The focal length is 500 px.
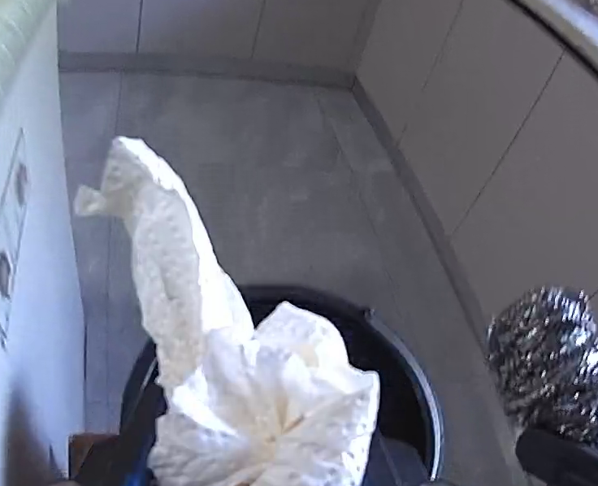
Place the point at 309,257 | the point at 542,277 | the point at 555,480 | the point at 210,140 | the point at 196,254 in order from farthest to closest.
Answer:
the point at 210,140
the point at 309,257
the point at 542,277
the point at 555,480
the point at 196,254

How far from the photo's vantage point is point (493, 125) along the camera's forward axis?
1193 mm

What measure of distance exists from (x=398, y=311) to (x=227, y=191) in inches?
23.18

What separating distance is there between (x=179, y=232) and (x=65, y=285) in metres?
0.70

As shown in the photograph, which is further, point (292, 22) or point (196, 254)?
point (292, 22)

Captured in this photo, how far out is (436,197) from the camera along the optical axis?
146.4cm

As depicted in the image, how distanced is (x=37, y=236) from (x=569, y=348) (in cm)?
52.3

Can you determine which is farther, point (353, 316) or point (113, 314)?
point (113, 314)

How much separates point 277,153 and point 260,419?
1.54 metres

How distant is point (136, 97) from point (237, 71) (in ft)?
1.37

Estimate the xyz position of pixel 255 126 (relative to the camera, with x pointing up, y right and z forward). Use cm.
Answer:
(40.1, -14.4, 166.6)

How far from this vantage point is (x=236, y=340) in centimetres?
9.6

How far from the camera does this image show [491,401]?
1.18 m

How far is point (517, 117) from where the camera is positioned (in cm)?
110.7

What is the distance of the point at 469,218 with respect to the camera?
1.32 metres

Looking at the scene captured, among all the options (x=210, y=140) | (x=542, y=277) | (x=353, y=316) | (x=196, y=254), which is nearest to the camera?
(x=196, y=254)

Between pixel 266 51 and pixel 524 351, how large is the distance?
180.2cm

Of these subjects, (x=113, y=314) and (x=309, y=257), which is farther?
(x=309, y=257)

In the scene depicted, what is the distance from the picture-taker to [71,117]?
1.47m

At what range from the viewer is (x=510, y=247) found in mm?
1157

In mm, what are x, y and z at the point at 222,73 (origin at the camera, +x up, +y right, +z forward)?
(655, -285, 1818)

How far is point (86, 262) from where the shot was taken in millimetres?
1131

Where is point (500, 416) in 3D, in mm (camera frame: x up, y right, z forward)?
(-440, 535, 1162)
